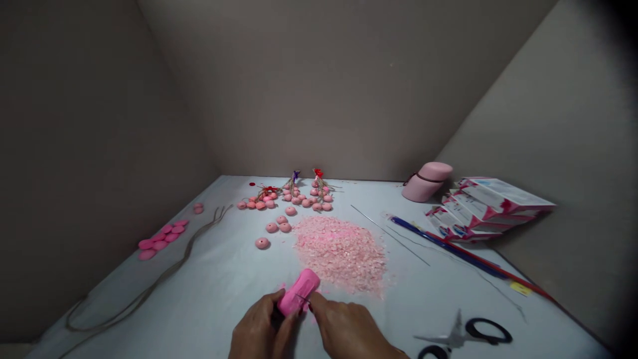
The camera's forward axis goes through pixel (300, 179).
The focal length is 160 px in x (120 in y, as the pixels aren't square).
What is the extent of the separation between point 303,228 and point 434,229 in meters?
0.34

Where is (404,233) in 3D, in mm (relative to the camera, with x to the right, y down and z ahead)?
(262, 181, 390)

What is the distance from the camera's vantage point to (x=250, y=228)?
0.40m

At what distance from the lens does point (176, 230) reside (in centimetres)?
38.4

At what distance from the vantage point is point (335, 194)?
535 millimetres

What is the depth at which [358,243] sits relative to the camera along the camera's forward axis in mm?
342

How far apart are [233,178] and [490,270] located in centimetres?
76.2

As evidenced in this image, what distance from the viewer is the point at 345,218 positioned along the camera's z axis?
43.5cm

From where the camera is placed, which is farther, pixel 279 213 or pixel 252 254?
pixel 279 213

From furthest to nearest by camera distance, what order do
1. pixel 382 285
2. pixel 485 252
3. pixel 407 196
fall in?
pixel 407 196 > pixel 485 252 > pixel 382 285

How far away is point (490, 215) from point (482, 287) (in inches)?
6.99

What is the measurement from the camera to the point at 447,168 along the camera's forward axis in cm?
43.2

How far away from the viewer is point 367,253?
326 mm

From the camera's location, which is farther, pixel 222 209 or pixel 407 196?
pixel 407 196

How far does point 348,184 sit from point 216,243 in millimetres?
476

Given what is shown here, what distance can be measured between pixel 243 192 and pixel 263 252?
0.27 m

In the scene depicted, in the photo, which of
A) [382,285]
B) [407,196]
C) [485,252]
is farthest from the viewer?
[407,196]

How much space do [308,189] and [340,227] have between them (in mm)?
215

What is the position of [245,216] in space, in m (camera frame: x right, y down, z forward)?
(-0.154, 0.138, 0.438)

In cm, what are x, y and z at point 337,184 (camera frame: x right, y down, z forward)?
(14.1, 2.3, 59.2)

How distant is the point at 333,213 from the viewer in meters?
0.45

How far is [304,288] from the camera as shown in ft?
0.86

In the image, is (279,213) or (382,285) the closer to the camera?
(382,285)
